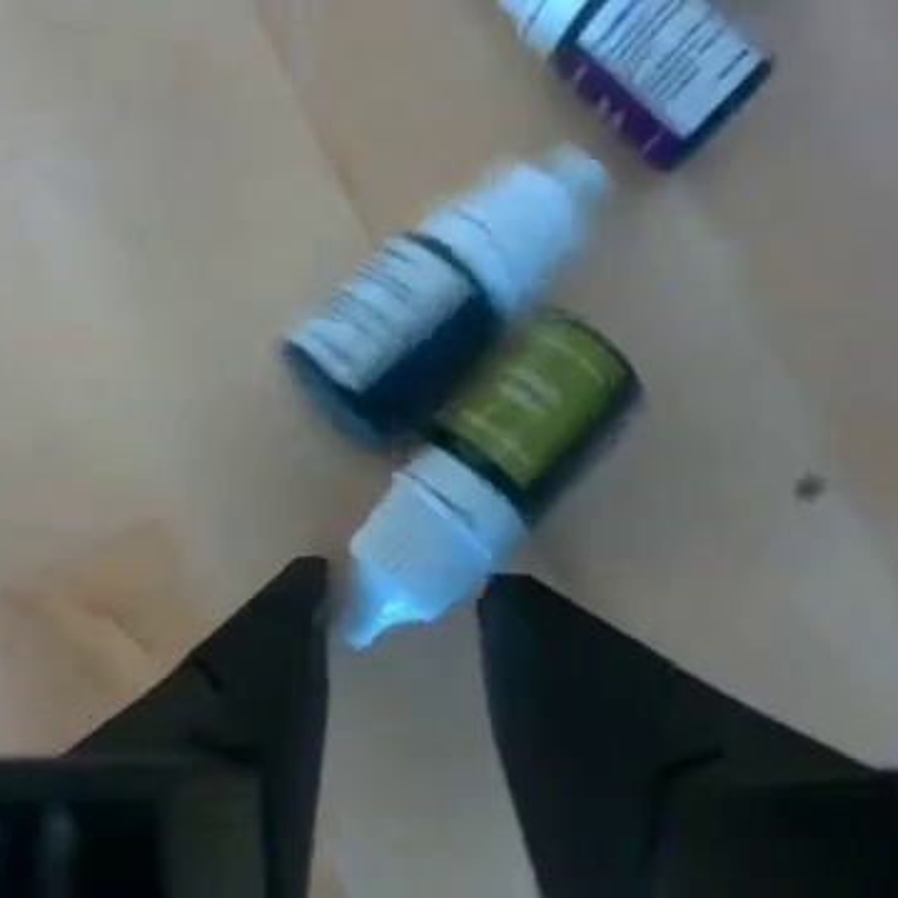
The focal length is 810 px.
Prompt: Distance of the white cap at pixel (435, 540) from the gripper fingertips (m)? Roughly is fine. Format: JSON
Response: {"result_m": 0.02}

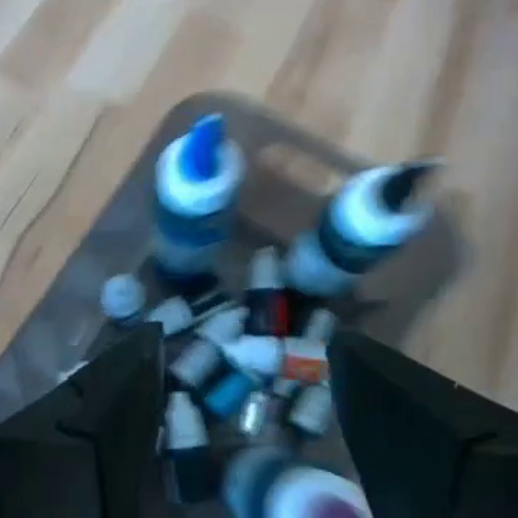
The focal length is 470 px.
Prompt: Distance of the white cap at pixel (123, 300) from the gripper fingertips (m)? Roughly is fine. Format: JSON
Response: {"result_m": 0.13}

